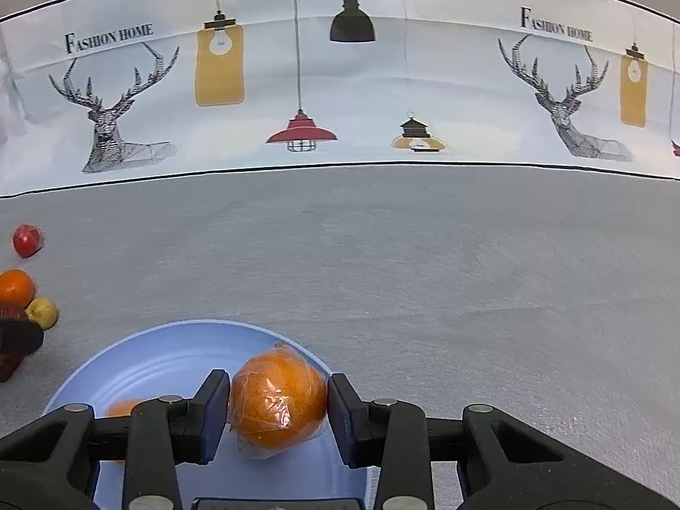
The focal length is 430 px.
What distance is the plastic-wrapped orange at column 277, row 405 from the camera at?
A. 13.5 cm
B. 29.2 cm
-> A.
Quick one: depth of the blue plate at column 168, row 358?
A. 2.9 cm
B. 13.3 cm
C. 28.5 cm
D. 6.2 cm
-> C.
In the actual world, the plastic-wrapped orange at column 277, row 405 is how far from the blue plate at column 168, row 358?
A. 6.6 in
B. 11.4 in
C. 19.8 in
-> A.
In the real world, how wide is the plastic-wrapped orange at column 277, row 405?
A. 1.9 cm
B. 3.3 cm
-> B.
